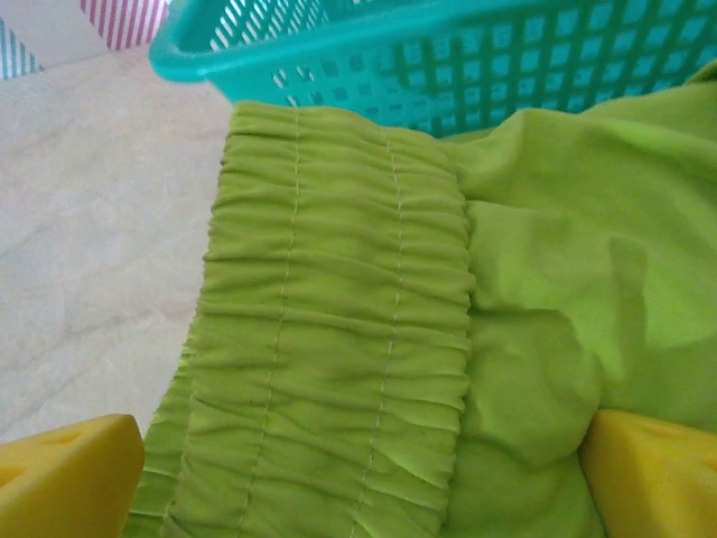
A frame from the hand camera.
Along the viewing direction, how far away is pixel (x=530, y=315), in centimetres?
About 9.2 cm
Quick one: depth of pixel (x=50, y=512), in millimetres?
About 68 mm
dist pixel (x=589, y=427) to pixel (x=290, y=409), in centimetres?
About 6.1 cm
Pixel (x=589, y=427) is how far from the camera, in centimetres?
About 8.9 cm
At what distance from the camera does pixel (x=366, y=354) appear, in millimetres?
About 84 mm
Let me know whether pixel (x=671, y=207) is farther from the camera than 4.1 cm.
Yes
